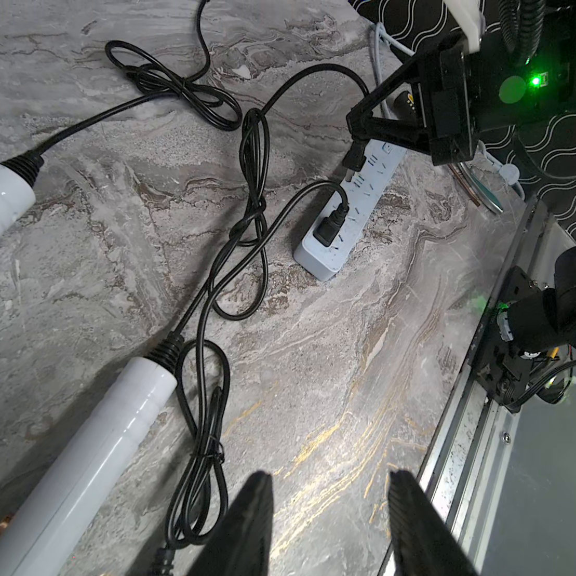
left/right shift for the power strip seen at 318,258 (centimeters) = 1.4 left
tool tip to the black plug seen at 329,228 (centimeters) = 25.8
the power strip seen at 318,258 forward separation from fingertips along the gripper's pointing direction (centimeters) = 23.8
